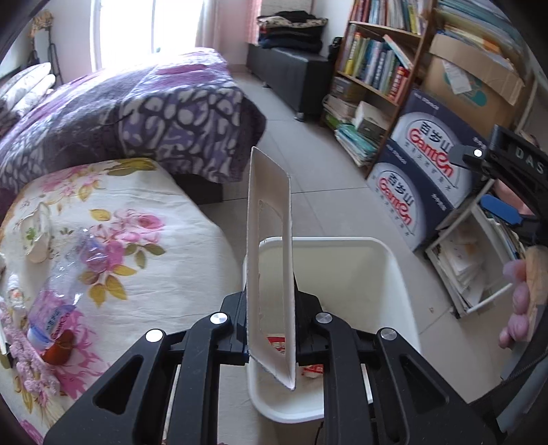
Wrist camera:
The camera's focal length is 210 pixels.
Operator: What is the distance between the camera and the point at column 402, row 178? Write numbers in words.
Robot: sixty-three centimetres
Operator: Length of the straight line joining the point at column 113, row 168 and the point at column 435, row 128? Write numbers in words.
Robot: eighty-six centimetres
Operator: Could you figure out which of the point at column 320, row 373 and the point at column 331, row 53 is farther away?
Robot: the point at column 331, row 53
